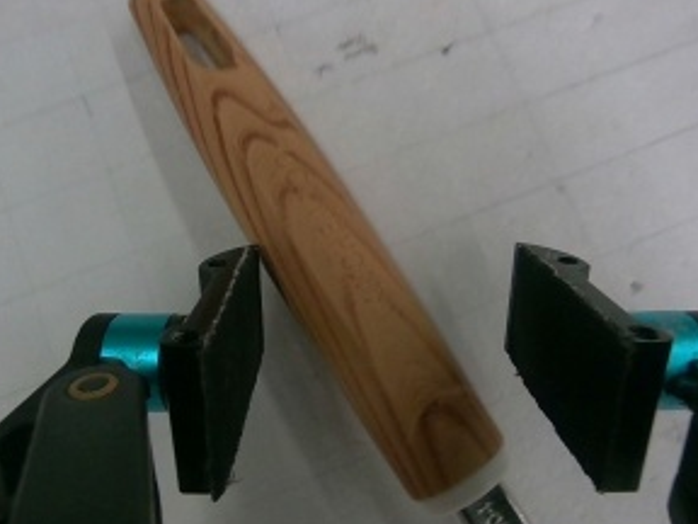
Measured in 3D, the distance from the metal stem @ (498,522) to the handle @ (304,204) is 6.6 centimeters.
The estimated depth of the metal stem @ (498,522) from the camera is 9.2 centimeters.
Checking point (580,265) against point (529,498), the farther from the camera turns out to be point (529,498).
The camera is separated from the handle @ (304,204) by 9.7 centimeters.
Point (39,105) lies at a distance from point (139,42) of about 2.7 centimeters.
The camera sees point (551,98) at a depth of 12.4 centimeters.
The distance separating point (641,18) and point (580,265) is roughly 7.9 centimeters.
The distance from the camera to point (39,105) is 11.8 centimeters.
